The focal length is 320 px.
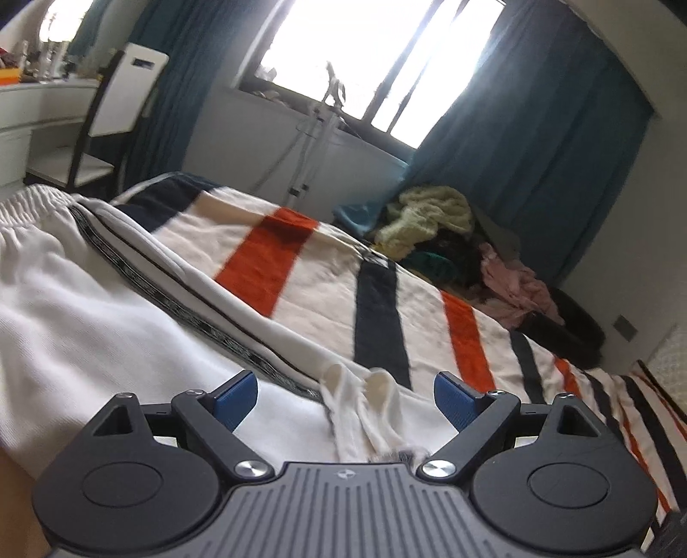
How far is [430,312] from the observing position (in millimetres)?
651

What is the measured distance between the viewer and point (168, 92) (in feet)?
3.96

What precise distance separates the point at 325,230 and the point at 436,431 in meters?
0.46

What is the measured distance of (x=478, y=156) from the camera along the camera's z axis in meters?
1.53

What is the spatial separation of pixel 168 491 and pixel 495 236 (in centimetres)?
172.2

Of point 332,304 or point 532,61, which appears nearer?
point 332,304

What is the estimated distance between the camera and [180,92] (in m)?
1.23

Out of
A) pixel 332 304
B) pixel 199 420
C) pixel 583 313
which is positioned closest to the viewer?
pixel 199 420

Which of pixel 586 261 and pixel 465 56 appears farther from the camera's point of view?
pixel 586 261

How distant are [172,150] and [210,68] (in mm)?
487

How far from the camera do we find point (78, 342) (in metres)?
0.16

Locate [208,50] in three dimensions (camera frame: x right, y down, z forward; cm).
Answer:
(-70.7, -127.0, 115.3)

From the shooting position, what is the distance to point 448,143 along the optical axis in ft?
4.83

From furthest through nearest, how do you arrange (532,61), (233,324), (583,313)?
(583,313), (532,61), (233,324)

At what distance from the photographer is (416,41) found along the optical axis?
4.513 feet

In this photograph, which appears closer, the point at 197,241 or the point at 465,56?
the point at 197,241

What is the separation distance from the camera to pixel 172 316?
0.27 metres

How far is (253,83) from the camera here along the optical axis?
1424 millimetres

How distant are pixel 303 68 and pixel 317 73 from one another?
0.09 metres

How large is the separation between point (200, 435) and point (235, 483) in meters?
0.02

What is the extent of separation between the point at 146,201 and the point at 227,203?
150 millimetres

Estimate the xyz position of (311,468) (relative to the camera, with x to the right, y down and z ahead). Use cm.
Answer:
(-0.8, 3.6, 6.2)

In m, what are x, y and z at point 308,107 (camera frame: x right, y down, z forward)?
(-0.205, -1.032, 1.498)
